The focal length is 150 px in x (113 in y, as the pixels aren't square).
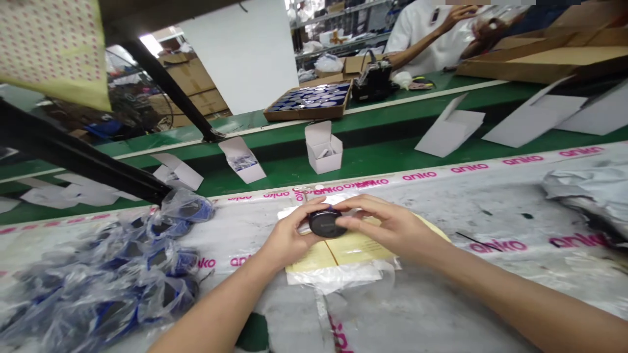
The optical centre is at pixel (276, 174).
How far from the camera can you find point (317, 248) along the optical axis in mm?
258

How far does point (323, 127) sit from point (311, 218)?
10.16 inches

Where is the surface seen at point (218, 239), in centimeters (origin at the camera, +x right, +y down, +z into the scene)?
(-12.1, 17.9, 31.8)

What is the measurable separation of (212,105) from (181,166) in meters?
1.760

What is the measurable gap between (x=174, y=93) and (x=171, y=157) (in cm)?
32.0

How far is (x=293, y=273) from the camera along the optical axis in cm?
24.6

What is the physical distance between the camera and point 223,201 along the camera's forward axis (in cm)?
39.1

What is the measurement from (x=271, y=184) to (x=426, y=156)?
40.0 cm

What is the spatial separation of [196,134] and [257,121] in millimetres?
356

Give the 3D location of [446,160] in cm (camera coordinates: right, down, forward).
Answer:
(39.6, -4.4, 35.6)

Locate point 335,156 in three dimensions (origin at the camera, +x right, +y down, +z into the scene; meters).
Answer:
(0.142, -0.059, 0.371)

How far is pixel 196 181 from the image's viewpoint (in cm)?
46.0

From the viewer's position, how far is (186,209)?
31.3 cm

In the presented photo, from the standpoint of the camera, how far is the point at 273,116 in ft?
2.125

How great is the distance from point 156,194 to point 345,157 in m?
0.484

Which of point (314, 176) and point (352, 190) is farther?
point (314, 176)

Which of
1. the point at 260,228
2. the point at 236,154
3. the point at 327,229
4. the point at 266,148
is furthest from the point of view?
the point at 266,148

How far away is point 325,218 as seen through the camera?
24.0cm

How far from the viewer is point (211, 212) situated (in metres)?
0.352

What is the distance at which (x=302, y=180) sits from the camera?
0.406m

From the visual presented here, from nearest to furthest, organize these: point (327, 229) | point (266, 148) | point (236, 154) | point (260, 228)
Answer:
point (327, 229) < point (260, 228) < point (236, 154) < point (266, 148)

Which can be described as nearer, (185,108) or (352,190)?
(352,190)

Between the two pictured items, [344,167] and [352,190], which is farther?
[344,167]
